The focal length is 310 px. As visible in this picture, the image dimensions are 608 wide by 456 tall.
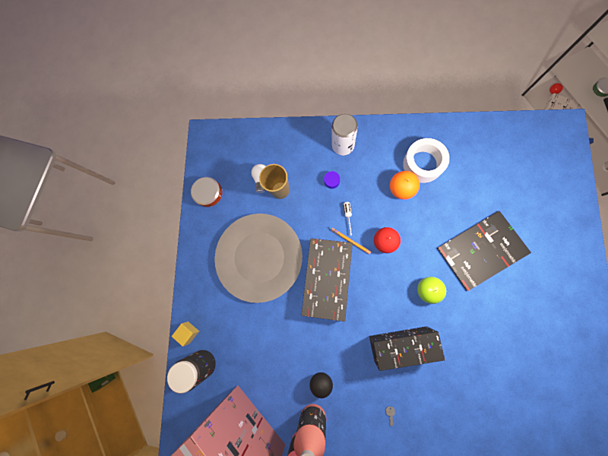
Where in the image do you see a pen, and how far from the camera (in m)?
[350,240], 0.852 m

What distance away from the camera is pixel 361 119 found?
92.0 cm

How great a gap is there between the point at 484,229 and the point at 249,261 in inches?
25.32

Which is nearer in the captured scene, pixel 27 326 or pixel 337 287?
pixel 337 287

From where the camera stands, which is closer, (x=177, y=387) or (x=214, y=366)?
(x=177, y=387)

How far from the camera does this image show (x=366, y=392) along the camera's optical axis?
791 mm

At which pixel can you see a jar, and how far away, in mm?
(191, 371), 716 mm

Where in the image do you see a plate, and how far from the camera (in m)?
(258, 258), 0.872 m

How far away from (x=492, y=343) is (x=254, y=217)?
707 millimetres

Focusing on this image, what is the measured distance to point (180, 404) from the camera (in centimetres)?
82.7

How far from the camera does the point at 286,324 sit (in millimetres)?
838

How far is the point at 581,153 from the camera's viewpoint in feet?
2.77

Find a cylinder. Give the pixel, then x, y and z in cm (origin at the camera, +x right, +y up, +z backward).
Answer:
[331, 179], at (7.8, 13.6, -87.3)

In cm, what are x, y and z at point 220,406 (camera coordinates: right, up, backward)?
(-18.6, -39.7, -68.5)

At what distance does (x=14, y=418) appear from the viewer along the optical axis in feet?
4.04

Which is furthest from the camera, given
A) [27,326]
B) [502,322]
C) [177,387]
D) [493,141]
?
[27,326]

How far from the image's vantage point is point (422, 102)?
6.240 feet

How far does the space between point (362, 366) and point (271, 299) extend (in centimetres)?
29.5

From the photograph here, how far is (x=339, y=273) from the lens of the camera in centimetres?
80.4

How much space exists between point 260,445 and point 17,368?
114.8 centimetres

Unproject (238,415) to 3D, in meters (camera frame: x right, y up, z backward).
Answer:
(-0.153, -0.435, -0.717)
